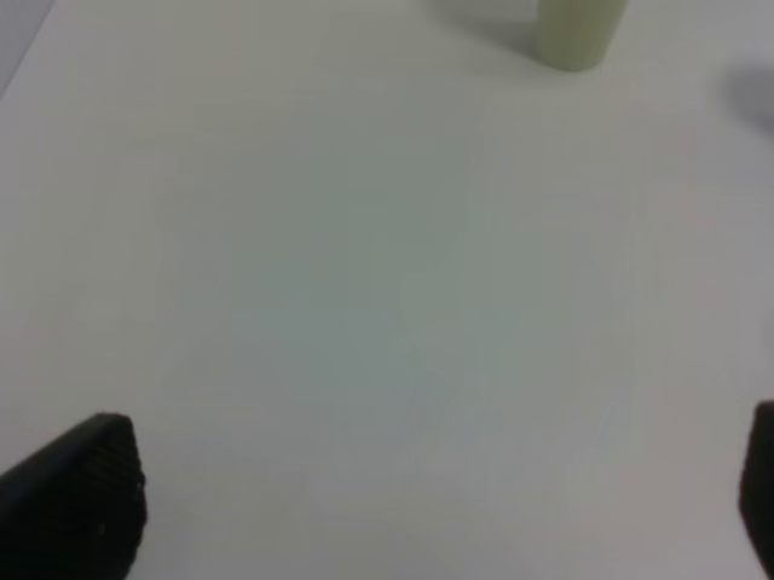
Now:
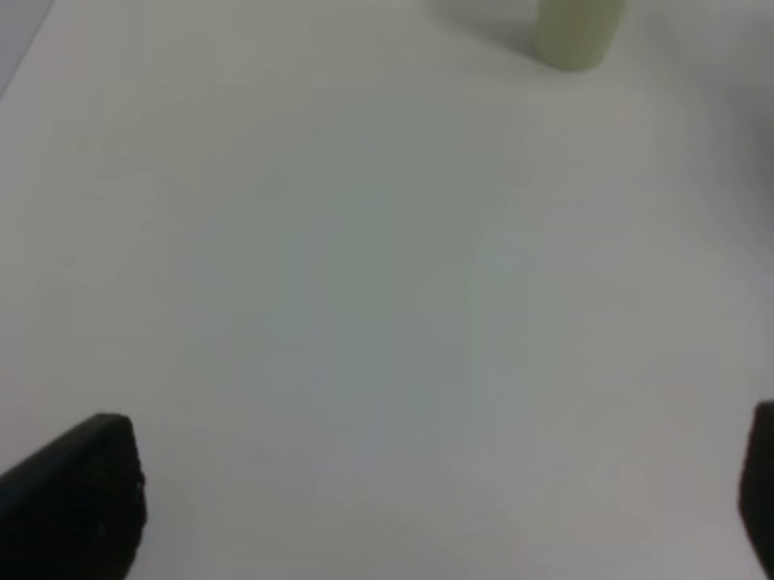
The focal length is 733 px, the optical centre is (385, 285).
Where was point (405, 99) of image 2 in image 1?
[404, 100]
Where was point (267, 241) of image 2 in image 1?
[266, 242]
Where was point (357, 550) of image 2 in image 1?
[356, 552]
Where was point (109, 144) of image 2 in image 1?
[108, 146]
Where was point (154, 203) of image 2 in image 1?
[153, 205]
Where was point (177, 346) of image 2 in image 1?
[176, 348]
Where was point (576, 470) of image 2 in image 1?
[576, 471]
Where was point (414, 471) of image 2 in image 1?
[413, 473]
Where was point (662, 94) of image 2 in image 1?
[661, 94]
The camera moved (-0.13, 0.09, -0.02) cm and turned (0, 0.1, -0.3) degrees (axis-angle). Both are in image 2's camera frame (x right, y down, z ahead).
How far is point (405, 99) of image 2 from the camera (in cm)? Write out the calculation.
In image 1: (404, 100)
Lens distortion: small
Without the rotation = (404, 100) rotated by (0, -0.1, 0.3) degrees = (404, 100)
Shift in x = 404 - 405 = -1 px, too small to triangulate
Depth ~ 46.3 cm
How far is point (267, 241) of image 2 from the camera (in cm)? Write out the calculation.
In image 1: (266, 242)
Lens distortion: small
Without the rotation = (266, 242) rotated by (0, -0.1, 0.3) degrees = (265, 241)
Shift in x = 265 - 267 = -2 px, too small to triangulate
Depth ~ 38.4 cm
